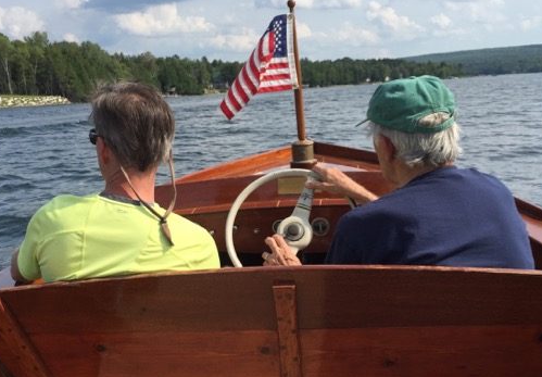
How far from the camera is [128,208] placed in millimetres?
2024

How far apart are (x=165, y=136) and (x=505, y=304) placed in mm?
1081

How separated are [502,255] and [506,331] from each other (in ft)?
0.75

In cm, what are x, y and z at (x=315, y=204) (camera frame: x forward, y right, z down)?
(371, 24, 9)

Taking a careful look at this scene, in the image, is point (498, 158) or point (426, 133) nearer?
point (426, 133)

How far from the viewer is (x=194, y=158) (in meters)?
16.6

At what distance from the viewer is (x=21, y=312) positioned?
6.37 ft

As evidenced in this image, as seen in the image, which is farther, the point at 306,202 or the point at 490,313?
the point at 306,202

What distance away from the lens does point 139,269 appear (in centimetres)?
199

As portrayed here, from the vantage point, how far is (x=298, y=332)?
6.08 feet

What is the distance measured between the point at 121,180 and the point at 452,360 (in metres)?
1.09

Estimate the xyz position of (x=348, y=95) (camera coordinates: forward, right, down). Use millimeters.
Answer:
(68453, 7722, -9376)

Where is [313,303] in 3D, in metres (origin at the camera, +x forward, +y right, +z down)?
(1.80, 0.11, 0.31)

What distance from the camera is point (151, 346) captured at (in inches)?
76.7

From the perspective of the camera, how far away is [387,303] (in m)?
1.79

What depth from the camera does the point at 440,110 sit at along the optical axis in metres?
1.98

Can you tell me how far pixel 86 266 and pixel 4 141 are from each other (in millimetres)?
26743

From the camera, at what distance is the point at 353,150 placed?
520 centimetres

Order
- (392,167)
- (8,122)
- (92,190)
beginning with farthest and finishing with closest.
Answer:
1. (8,122)
2. (92,190)
3. (392,167)

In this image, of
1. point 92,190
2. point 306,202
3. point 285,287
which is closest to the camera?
point 285,287

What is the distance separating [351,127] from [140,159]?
23231 millimetres

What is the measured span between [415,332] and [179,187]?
8.28 ft

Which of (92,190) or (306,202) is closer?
(306,202)
